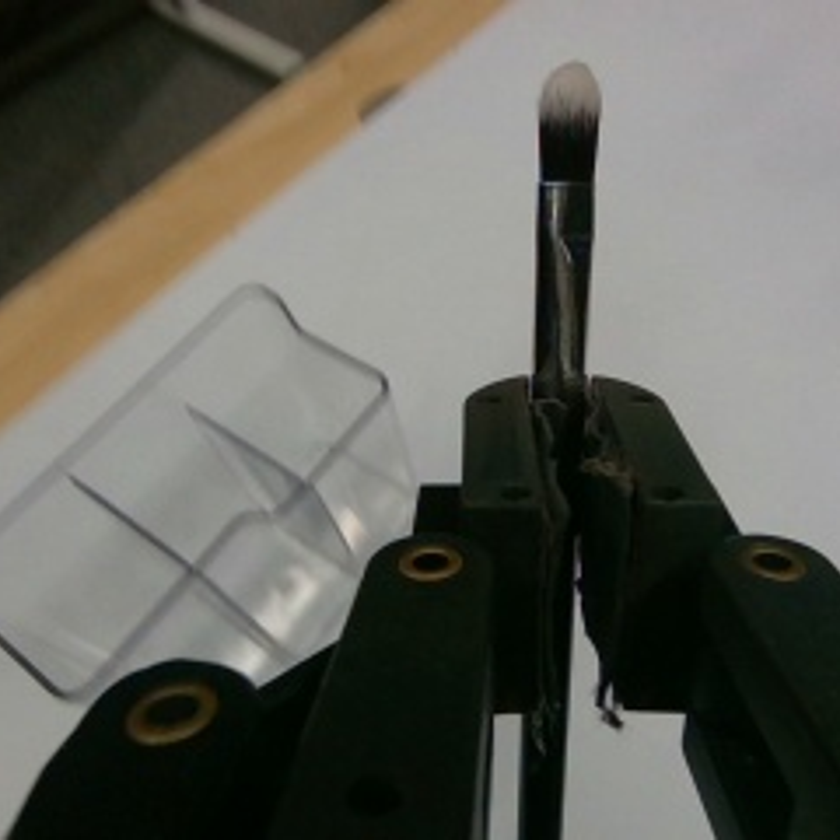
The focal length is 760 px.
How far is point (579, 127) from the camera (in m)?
0.095
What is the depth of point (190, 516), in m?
0.279
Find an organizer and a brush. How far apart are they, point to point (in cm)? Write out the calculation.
Organizer: at (183, 509), depth ~ 27.5 cm
Brush: at (558, 264), depth ~ 9.5 cm
Difference in the image plane ~ 13.0 cm
Depth difference = 27.5 - 9.5 = 18.0 cm
Straight-line distance = sqrt(difference in the image plane**2 + depth difference**2) = sqrt(13.0**2 + 18.0**2) = 22.2 cm
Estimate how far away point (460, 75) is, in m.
0.480
